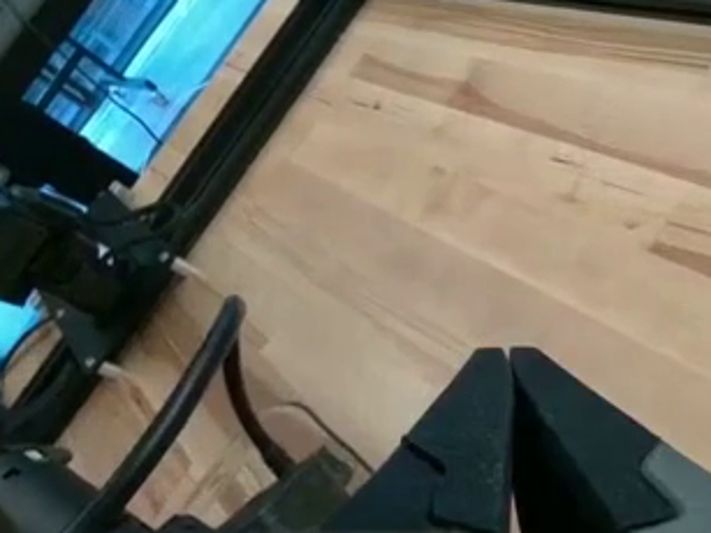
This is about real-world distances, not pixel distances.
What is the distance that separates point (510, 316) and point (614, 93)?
0.151 meters

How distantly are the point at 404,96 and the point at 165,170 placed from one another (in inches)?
12.28

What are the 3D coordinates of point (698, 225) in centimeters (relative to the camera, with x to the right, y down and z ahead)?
(17.3, -2.0, 36.2)

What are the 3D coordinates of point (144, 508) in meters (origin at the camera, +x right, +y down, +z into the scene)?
(-0.147, 0.172, 0.558)

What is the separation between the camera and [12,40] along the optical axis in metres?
0.914

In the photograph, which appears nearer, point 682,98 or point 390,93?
point 682,98

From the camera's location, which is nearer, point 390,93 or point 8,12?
point 390,93

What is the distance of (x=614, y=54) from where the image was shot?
453 millimetres

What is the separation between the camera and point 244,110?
71.4 centimetres

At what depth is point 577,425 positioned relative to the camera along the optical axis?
0.254 feet

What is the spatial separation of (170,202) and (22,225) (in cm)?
14.0

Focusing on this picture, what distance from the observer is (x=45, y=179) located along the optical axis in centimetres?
99.0

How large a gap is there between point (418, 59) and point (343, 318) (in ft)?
0.730

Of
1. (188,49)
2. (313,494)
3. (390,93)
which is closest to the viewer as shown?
(313,494)

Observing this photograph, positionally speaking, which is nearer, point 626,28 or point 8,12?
point 626,28

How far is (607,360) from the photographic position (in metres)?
0.362

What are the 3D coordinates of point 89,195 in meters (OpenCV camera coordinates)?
(-0.348, -0.095, 1.042)

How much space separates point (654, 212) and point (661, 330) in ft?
0.225

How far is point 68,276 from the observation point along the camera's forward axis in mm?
648

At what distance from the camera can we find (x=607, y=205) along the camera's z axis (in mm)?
405

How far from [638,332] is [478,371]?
292 millimetres

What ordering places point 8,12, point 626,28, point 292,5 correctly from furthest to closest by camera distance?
point 8,12 > point 292,5 > point 626,28

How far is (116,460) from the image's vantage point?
1.996 feet
